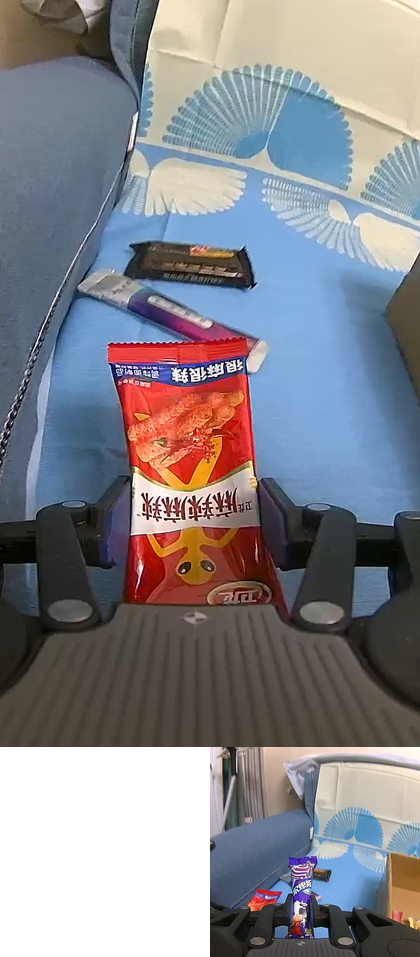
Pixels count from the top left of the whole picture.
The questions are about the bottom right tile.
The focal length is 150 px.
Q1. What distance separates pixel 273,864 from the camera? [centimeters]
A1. Maybe 43.5 centimeters.

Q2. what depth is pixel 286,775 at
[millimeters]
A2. Looks like 896 millimeters.

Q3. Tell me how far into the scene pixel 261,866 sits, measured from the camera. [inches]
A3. It's 15.0 inches away.

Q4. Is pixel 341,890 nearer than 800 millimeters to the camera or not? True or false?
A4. true

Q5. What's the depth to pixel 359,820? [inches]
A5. Roughly 24.9 inches from the viewpoint.

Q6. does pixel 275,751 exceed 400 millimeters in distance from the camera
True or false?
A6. true

